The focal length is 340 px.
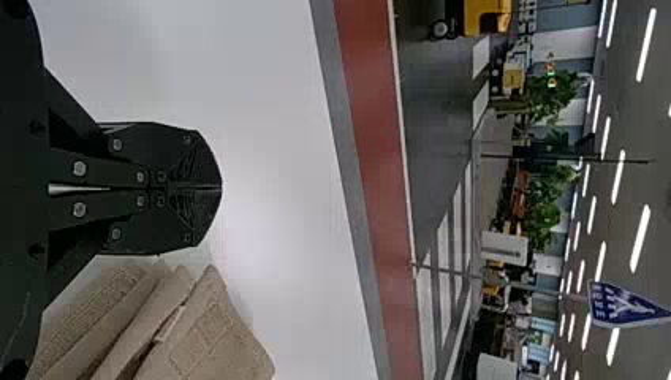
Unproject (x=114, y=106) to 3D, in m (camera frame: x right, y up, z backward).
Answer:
(-0.160, 0.059, -0.245)

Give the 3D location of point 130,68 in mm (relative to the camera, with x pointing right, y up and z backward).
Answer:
(-153, 89, -253)

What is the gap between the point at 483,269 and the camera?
26.352 ft

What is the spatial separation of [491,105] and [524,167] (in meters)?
5.10

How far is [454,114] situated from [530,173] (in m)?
8.35

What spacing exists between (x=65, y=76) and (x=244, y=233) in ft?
0.68

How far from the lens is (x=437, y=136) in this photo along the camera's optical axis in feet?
13.88

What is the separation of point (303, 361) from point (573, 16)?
47.279 ft

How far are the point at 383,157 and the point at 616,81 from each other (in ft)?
28.02

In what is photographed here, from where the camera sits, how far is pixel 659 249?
492.5cm

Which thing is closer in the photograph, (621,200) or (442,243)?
(442,243)

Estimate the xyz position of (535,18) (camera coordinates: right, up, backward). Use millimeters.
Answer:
(6818, 5813, -11565)

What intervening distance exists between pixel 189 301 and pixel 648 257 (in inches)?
280.42

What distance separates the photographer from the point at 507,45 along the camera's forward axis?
9390mm

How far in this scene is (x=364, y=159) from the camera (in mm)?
2582

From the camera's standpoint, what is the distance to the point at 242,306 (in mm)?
374

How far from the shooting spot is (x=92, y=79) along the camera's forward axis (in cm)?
23.2

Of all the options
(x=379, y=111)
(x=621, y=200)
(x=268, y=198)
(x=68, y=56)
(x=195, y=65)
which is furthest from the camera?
(x=621, y=200)

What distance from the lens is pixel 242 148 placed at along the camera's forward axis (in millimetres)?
357

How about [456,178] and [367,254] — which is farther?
[456,178]

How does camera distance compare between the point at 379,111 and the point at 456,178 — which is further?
the point at 456,178

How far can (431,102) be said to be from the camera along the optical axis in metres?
3.92

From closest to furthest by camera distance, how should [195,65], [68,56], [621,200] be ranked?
[68,56]
[195,65]
[621,200]
